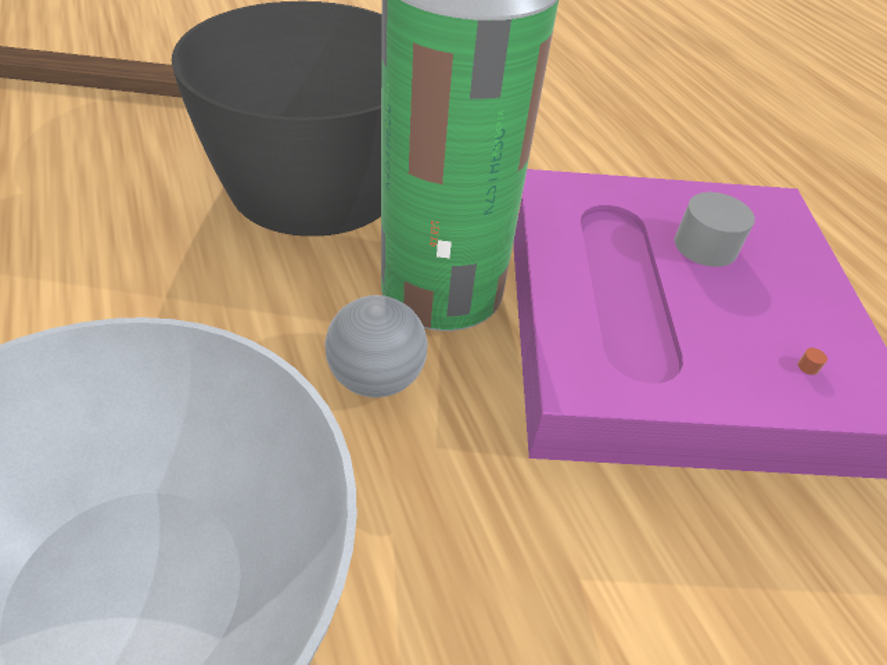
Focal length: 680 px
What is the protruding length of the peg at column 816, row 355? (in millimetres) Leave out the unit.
6
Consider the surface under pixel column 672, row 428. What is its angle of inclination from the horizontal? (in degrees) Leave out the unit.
89
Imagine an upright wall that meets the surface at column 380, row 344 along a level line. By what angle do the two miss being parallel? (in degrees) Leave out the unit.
51
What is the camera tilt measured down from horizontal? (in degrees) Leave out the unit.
47
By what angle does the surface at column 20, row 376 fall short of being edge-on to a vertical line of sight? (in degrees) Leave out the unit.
21
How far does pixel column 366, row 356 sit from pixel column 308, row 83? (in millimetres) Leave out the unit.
192
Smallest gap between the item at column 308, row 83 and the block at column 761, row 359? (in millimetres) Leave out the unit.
50
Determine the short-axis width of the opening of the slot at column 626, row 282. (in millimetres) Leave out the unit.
28
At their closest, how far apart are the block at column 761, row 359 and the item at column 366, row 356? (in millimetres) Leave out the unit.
39
